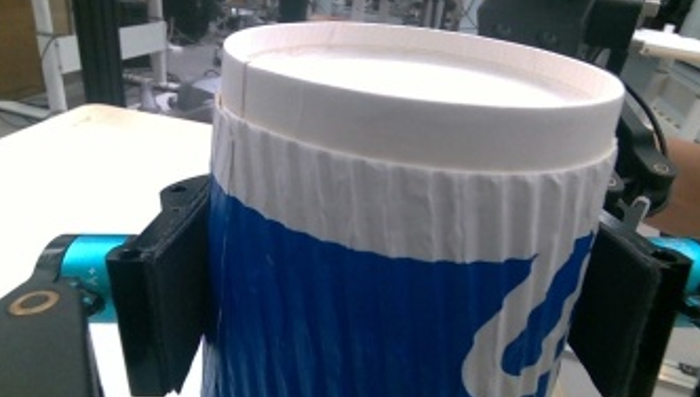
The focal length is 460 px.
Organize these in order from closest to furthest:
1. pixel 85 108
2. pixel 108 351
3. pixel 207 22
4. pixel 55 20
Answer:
pixel 108 351 → pixel 85 108 → pixel 55 20 → pixel 207 22

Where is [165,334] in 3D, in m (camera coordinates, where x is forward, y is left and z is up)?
(0.075, 0.031, -0.023)

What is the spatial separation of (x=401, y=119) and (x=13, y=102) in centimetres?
265.0

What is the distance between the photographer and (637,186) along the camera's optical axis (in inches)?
6.53

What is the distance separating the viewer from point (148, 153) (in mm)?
494

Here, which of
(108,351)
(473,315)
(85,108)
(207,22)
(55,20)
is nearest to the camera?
(473,315)

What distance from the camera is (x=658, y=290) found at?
7.6 cm

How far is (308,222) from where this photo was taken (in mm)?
63

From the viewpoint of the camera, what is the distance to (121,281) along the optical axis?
70 millimetres

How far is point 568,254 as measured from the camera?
70 millimetres

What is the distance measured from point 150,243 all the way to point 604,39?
18.2 cm

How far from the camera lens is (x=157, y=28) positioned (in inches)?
94.40

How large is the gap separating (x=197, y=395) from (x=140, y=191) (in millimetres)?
239

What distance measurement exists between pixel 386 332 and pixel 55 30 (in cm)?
233.5

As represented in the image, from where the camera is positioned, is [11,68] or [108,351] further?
[11,68]

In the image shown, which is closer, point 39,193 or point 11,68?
point 39,193

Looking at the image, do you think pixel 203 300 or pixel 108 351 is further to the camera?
pixel 108 351

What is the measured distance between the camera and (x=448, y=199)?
59mm

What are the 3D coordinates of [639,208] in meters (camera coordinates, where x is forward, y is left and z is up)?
(0.161, -0.100, -0.003)

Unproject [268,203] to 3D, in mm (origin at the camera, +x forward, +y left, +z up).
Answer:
(65, 12, -1)

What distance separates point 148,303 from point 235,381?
0.066 feet

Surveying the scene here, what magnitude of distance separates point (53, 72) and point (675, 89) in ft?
12.416

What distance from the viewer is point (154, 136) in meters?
0.538
